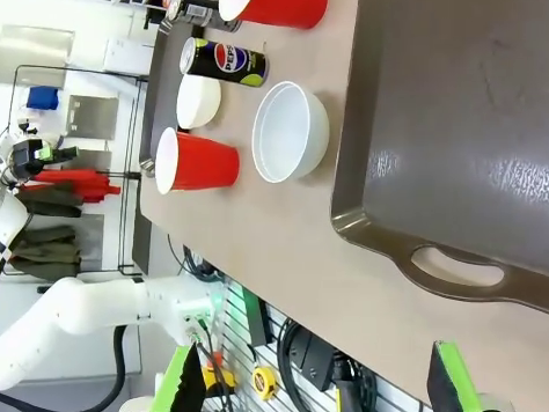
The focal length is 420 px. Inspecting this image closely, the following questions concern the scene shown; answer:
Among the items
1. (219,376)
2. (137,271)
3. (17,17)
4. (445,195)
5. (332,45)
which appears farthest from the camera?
(137,271)

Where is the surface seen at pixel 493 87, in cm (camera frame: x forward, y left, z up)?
(28.6, -16.7, 9.5)

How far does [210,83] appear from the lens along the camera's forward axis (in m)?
0.673

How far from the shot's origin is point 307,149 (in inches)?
16.50

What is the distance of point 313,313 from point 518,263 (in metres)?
0.257

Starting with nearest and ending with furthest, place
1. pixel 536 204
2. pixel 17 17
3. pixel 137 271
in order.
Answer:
pixel 536 204
pixel 17 17
pixel 137 271

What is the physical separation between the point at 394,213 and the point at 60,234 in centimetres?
380.9

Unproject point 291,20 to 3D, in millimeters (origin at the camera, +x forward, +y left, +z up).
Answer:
(467, -17, 221)

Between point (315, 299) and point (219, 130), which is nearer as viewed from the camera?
point (315, 299)

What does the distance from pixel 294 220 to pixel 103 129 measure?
3.565 meters

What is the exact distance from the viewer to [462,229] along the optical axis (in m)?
0.311

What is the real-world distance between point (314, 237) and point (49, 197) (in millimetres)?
3480

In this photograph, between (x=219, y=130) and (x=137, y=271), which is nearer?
(x=219, y=130)

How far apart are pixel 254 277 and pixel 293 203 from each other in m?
0.136

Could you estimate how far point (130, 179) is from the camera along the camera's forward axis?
3.812 m

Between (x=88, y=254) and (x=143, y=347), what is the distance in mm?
1248

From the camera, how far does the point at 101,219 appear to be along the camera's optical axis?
3740 mm

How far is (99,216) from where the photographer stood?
3.718 m

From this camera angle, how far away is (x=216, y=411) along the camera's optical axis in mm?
931

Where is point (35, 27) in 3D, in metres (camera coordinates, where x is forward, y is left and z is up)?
(3.073, 2.130, 1.595)

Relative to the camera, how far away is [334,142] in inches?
17.71

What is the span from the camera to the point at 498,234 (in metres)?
0.282

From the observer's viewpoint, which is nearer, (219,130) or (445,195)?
(445,195)
